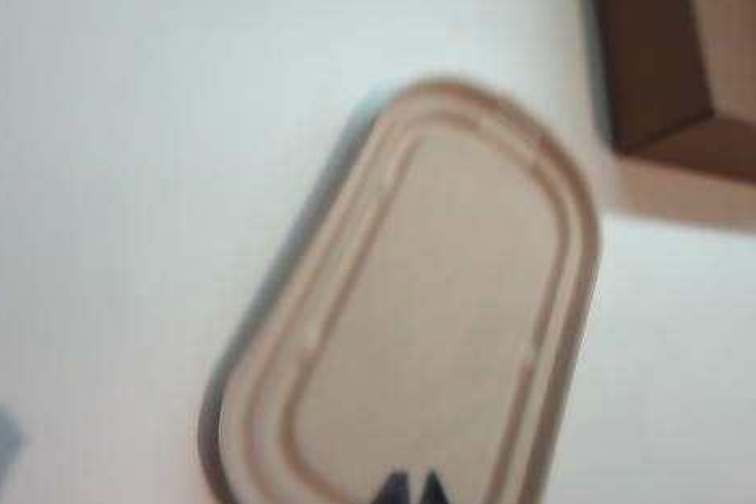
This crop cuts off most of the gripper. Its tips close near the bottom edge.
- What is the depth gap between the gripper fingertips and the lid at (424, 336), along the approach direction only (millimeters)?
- 155 mm or so.
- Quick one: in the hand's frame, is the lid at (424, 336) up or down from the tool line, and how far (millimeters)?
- It's 99 mm down.
